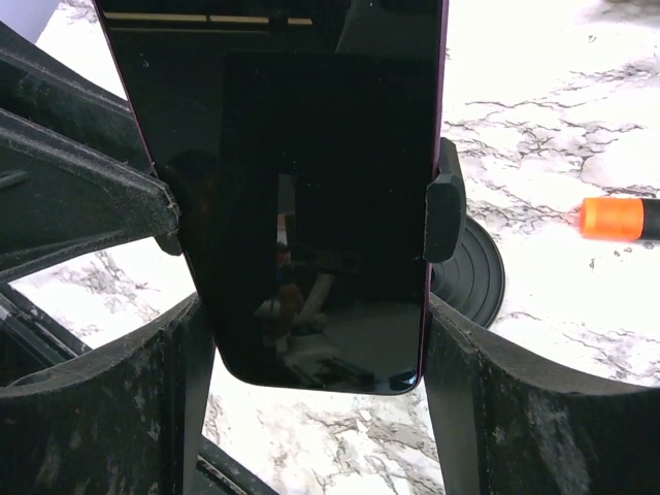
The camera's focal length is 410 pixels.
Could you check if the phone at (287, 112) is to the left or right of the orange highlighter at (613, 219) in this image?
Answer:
left
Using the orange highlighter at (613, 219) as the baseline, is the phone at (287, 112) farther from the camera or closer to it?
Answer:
closer
